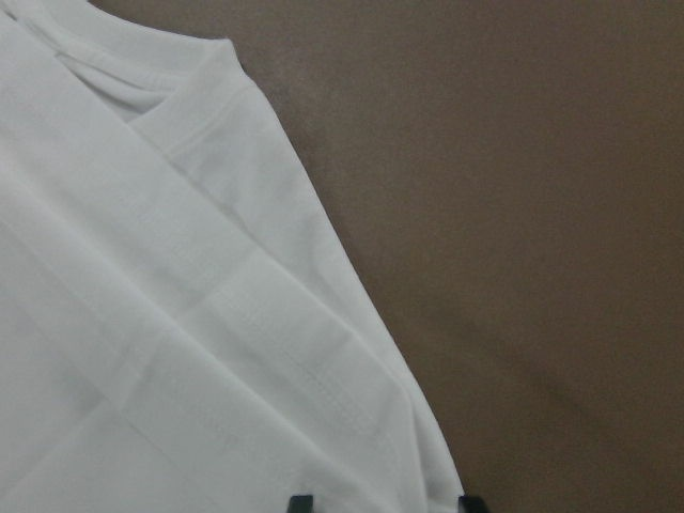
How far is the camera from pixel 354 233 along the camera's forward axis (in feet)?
0.591

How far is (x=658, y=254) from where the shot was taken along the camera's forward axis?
16.4 cm

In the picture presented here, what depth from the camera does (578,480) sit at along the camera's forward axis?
0.489 ft

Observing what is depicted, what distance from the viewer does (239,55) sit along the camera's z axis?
0.208 m

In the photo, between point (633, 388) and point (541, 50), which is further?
point (541, 50)

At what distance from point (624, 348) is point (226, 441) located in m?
0.133

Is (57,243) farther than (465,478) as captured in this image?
Yes

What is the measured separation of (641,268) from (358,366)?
99mm

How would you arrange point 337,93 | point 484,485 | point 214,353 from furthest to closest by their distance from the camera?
point 337,93
point 214,353
point 484,485

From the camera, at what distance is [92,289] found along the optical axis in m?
0.183

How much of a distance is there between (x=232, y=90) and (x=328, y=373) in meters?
0.118

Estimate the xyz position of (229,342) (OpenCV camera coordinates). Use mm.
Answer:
(-40, 31, 173)

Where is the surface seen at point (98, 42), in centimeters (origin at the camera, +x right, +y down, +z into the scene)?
(-10.6, -9.3, 21.5)

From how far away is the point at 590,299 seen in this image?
0.534ft

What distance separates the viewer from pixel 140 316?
17.8 cm

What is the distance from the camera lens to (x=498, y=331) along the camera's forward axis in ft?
0.538

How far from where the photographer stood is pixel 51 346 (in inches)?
7.15

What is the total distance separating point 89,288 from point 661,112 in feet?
0.716

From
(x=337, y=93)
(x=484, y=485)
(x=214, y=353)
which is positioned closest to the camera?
(x=484, y=485)

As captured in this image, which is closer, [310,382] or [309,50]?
[310,382]

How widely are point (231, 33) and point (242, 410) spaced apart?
15.5 cm

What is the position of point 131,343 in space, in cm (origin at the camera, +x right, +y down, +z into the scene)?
(-7.5, 3.2, 17.6)

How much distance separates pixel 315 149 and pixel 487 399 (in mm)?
110
